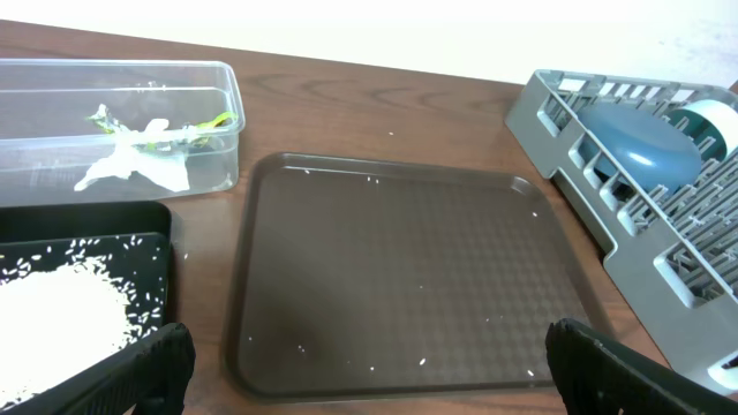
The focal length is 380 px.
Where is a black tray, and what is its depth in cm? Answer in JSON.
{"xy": [408, 278], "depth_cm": 41.7}
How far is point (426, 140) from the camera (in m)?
0.595
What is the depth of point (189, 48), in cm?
63.4
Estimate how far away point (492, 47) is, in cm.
72.3
